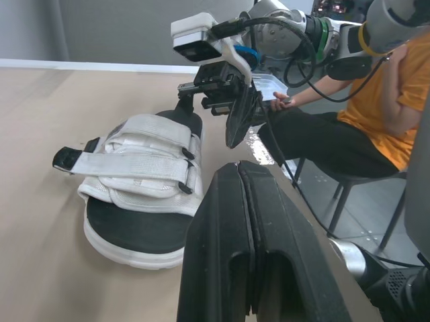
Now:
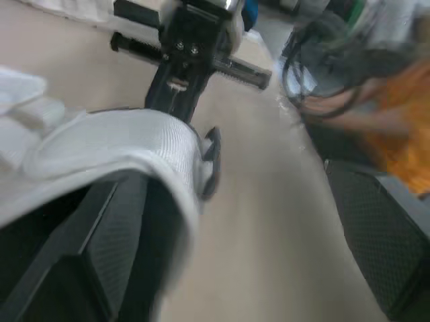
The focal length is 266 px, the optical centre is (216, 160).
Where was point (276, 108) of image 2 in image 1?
hidden
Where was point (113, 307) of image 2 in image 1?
on the gripper
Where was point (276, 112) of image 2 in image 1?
hidden
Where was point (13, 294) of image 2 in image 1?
on the gripper
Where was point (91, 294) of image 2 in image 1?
on the gripper
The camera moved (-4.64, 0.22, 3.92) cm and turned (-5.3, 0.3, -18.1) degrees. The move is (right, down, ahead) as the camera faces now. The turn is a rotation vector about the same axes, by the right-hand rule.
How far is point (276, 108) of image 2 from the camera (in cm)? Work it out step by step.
In image 1: hidden, so can't triangulate
Depth by eye ≈ 36.7 cm
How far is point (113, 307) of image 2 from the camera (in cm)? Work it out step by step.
In image 1: it moves with the camera, so can't triangulate
Depth by eye ≈ 6.5 cm
